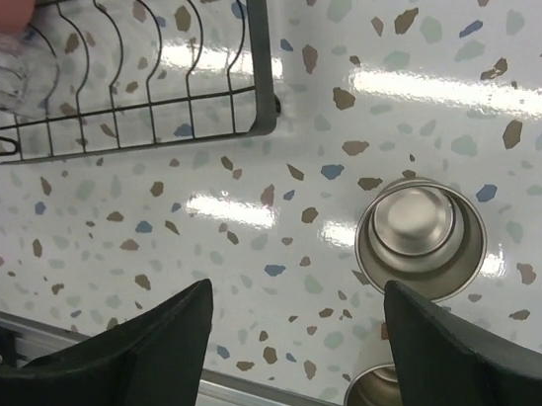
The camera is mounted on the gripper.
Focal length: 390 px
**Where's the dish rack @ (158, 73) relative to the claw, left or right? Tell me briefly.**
I'm going with left.

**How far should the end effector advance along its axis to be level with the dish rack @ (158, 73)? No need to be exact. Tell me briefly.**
10 in along the approach axis.

